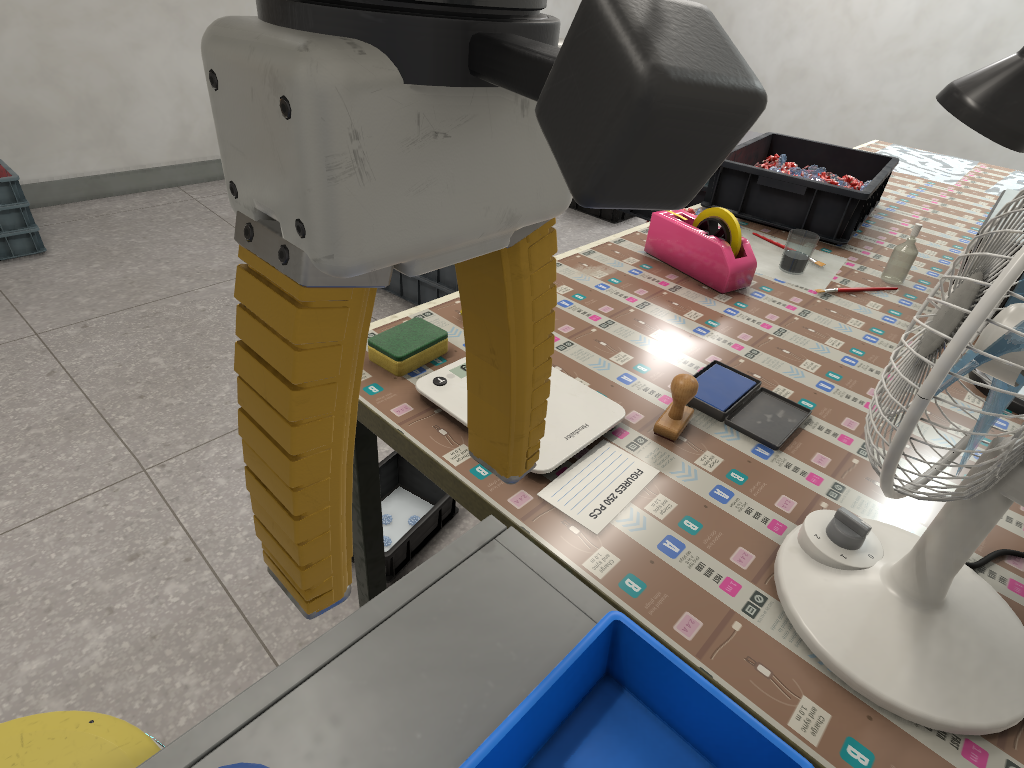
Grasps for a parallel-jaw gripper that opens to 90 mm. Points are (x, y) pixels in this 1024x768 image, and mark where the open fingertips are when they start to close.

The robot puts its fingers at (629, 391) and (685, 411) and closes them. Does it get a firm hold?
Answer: No

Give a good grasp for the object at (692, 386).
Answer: [[661, 389], [702, 405]]

